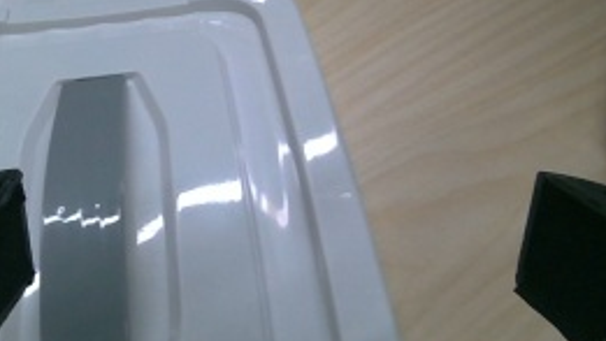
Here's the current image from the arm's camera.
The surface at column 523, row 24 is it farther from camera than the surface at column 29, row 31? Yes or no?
yes
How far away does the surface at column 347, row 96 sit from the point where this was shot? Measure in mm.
204mm
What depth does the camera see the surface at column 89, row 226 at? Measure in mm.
147mm
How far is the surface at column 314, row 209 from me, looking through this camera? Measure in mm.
176mm
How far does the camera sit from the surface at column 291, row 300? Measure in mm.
160mm
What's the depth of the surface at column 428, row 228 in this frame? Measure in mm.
178mm
